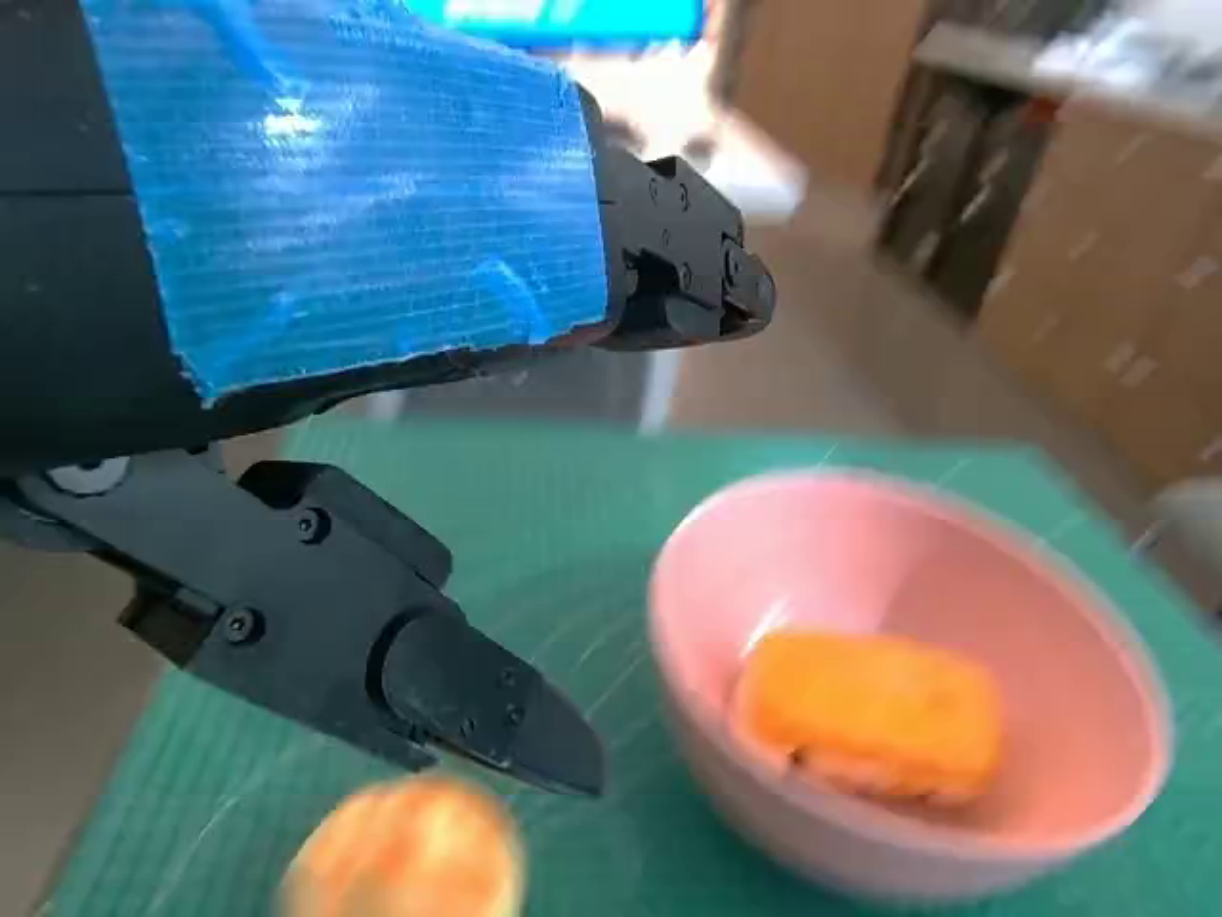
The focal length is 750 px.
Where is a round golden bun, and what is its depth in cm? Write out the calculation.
Position in the image: (417, 845)
Edges: (304, 846), (518, 846)
Size in pixels = 518 - 304 = 214 px
True size ≈ 7.4 cm
Distance = focal length · true size / size in pixels = 750 · 7.4 / 214 = 25.9 cm
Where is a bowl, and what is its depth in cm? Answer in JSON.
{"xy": [837, 553], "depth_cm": 36.0}
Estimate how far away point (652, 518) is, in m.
0.482
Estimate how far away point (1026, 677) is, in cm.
32.3
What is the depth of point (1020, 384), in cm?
217.9
